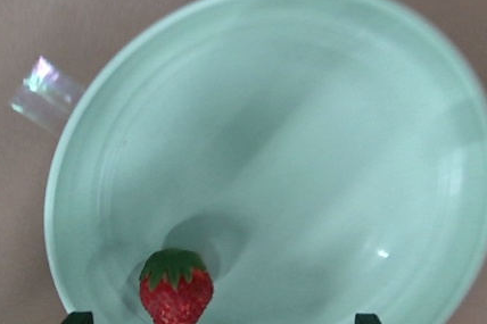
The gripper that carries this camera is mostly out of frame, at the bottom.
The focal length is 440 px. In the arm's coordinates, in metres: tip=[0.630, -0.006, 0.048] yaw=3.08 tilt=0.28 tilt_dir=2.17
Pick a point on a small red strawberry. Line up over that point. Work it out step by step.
Small red strawberry: at (175, 282)
Going straight down, the gripper lands at: (214, 258)
Error right in the image ≈ -0.018 m
Error up in the image ≈ 0.006 m (measured in the arm's xy plane; from this camera angle, the point appears below the landing spot)
Image right, in the arm's axes = (cos(yaw), sin(yaw)) = (cos(3.08), sin(3.08)) = (-0.998, 0.062)
Image up, in the arm's axes = (-sin(yaw), cos(yaw)) = (-0.062, -0.998)
Move = error right × image right + error up × image up = -0.018 × (-0.998, 0.062) + 0.006 × (-0.062, -0.998) = (0.018, -0.007) m
Target = tip + move = (0.630, -0.006) + (0.018, -0.007) = (0.648, -0.013) m
Length of the move = √(0.018² + (-0.007)²) = 0.019 m
Lined up to begin with (within 0.02 m)? 0.019 < 0.02, so yes
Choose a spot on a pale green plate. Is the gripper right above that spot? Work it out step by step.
Pale green plate: at (291, 131)
Going straight down, the gripper lands at: (214, 258)
Error right in the image ≈ 0.038 m
Error up in the image ≈ 0.058 m
Image right, in the arm's axes = (cos(yaw), sin(yaw)) = (cos(3.08), sin(3.08)) = (-0.998, 0.062)
Image up, in the arm's axes = (-sin(yaw), cos(yaw)) = (-0.062, -0.998)
Move = error right × image right + error up × image up = 0.038 × (-0.998, 0.062) + 0.058 × (-0.062, -0.998) = (-0.042, -0.056) m
Target = tip + move = (0.630, -0.006) + (-0.042, -0.056) = (0.588, -0.062) m
Length of the move = √((-0.042)² + (-0.056)²) = 0.070 m
Lined up (within 0.02 m)? 0.070 ≥ 0.02, so no
